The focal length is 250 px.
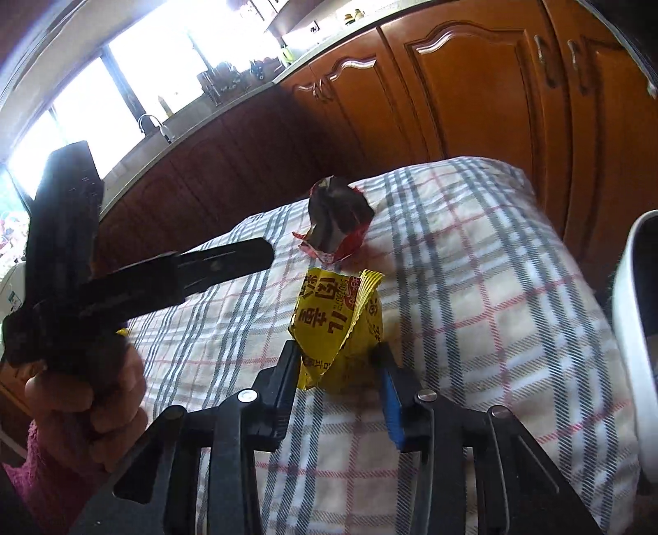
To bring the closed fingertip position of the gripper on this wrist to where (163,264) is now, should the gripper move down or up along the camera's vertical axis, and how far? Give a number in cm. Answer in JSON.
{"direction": "up", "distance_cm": 4.3}

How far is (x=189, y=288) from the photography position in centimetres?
8.6

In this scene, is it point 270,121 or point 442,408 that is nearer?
point 442,408

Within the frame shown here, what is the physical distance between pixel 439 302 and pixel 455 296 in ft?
0.035

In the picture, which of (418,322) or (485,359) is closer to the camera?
(485,359)

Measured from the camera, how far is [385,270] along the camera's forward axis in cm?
18.4

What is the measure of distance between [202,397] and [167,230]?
53.73 inches

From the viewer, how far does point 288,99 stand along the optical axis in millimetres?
1098

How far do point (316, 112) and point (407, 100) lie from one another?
583 millimetres

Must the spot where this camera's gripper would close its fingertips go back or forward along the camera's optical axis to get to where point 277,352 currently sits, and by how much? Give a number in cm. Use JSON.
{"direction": "forward", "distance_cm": 4.8}

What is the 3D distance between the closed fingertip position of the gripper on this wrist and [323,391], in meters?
0.031

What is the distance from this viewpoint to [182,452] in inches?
2.09

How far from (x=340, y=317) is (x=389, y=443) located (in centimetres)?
6.9

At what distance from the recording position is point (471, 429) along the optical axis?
0.212 feet

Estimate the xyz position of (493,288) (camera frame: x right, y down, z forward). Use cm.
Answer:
(9.4, 0.3, 12.8)

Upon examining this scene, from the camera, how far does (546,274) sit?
107 mm

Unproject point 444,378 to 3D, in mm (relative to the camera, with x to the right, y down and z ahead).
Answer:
(57, 50, 116)

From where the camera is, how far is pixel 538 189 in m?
0.436

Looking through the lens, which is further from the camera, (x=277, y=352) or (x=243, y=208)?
(x=243, y=208)

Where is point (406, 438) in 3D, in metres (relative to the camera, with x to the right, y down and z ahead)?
(0.022, 0.048, 0.065)

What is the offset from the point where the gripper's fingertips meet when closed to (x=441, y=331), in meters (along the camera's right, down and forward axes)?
(0.060, -0.009, 0.005)

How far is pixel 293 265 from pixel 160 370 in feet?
0.641

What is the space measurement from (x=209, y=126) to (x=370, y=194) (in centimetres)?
127.9

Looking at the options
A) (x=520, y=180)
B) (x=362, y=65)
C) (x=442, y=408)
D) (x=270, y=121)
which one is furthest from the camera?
(x=270, y=121)

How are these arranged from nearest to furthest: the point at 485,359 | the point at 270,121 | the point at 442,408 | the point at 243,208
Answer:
the point at 442,408 < the point at 485,359 < the point at 270,121 < the point at 243,208

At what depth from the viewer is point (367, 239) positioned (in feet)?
0.709

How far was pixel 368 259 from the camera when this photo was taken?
7.88 inches
